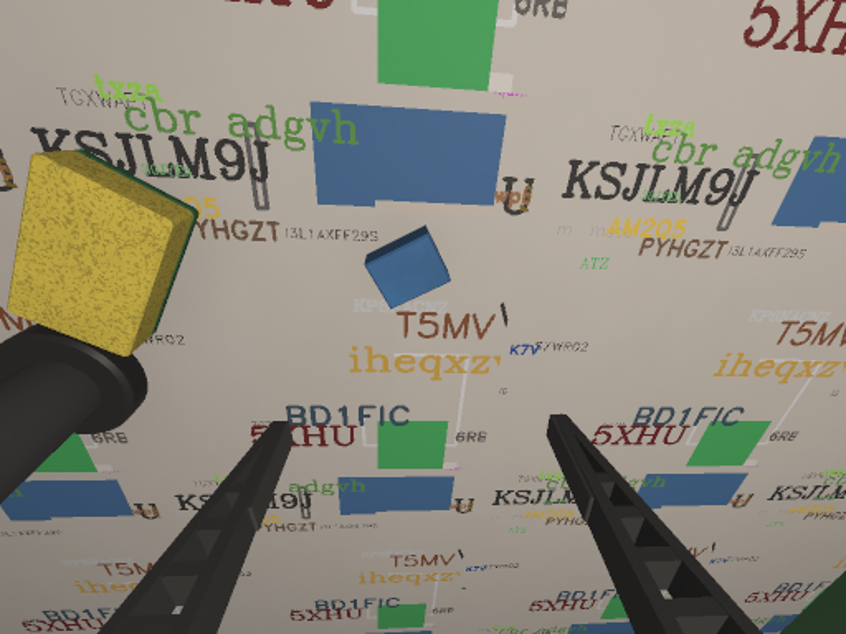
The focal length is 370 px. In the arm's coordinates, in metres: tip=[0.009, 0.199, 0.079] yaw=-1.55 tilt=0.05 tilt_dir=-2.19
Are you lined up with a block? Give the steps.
Block: pixel (407, 268)
Going straight down, the gripper lands at: (408, 270)
Offset right in the image ≈ -0.001 m
Offset up in the image ≈ 0.001 m
Image right, in the arm's axes = (cos(yaw), sin(yaw)) = (cos(-1.55), sin(-1.55)) = (0.021, -1.000)
Image up, in the arm's axes = (-sin(yaw), cos(yaw)) = (1.000, 0.021)
Move = offset right × image right + offset up × image up = -0.001 × (0.021, -1.000) + 0.001 × (1.000, 0.021) = (0.001, 0.001) m
Target = tip + move = (0.009, 0.199) + (0.001, 0.001) = (0.010, 0.200) m
Length of the move = √(0.001² + 0.001²) = 0.001 m
Lined up (within 0.02 m)? 0.001 < 0.02, so yes
